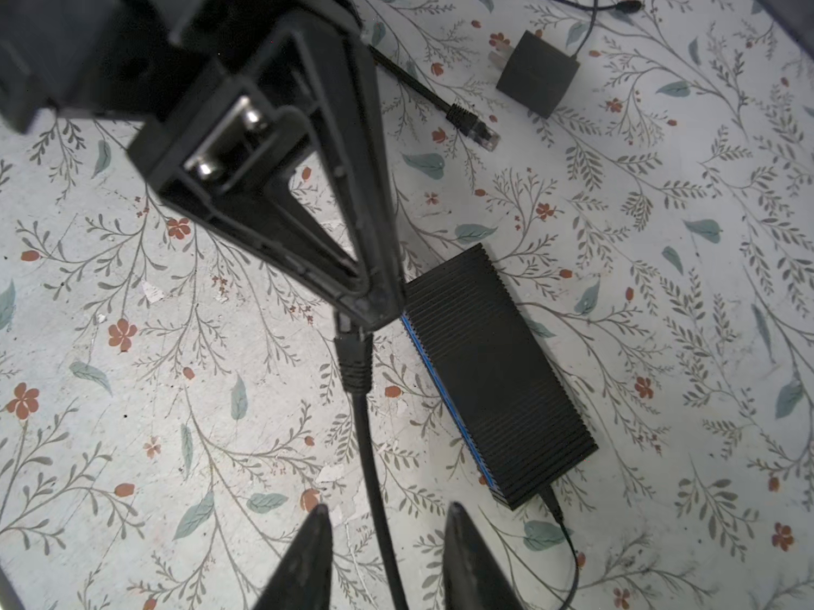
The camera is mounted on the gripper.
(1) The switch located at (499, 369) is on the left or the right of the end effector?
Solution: Going by the photo, right.
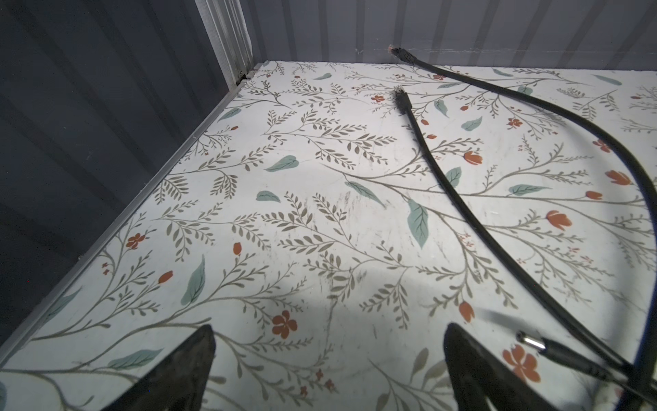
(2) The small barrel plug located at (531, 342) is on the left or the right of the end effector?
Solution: Going by the photo, right.
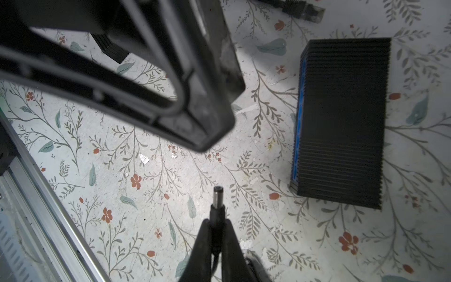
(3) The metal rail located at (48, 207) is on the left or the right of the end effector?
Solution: Going by the photo, left.
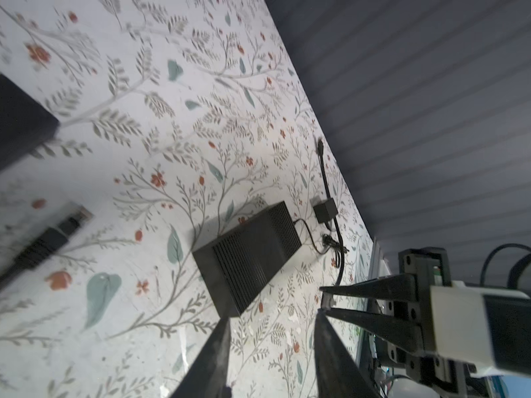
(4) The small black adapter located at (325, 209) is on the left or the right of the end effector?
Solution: Going by the photo, right.
